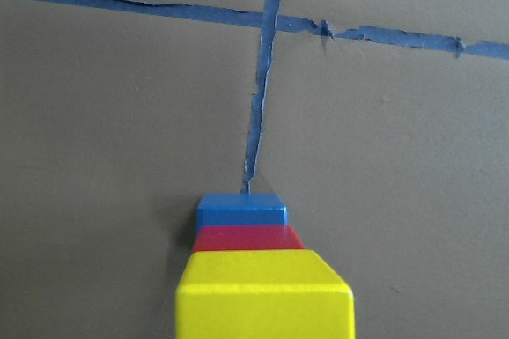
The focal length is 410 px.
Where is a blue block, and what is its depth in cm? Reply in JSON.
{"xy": [217, 209], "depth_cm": 22.1}
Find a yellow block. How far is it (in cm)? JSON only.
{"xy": [276, 303], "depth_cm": 12.1}
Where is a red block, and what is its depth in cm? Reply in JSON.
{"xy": [244, 237], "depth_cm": 19.7}
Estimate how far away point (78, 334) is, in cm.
27.7
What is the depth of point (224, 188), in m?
0.27
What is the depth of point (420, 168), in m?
0.27
